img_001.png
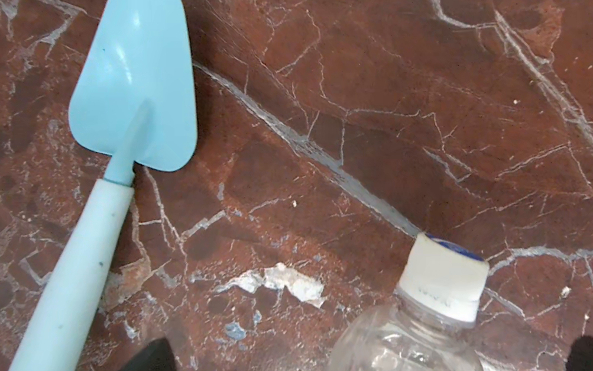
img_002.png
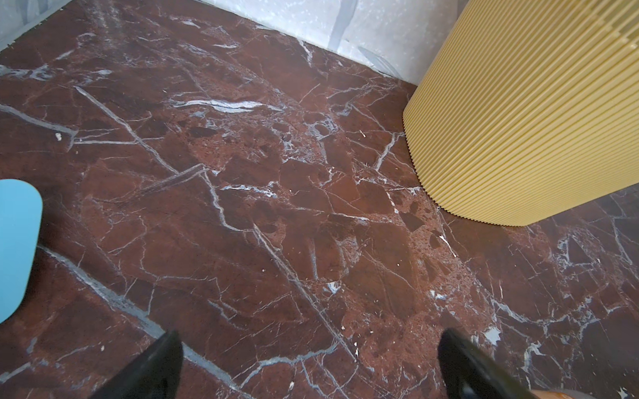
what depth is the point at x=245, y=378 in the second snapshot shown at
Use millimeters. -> 188 millimetres
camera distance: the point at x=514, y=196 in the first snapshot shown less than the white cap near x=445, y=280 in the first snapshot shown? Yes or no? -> No
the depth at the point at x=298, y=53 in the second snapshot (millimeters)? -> 403 millimetres
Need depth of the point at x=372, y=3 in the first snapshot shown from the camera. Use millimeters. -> 192 millimetres
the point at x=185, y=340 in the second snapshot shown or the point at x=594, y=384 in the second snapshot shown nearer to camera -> The point at x=185, y=340 in the second snapshot shown
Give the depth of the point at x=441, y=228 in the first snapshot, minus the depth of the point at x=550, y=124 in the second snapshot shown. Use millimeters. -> -32 millimetres
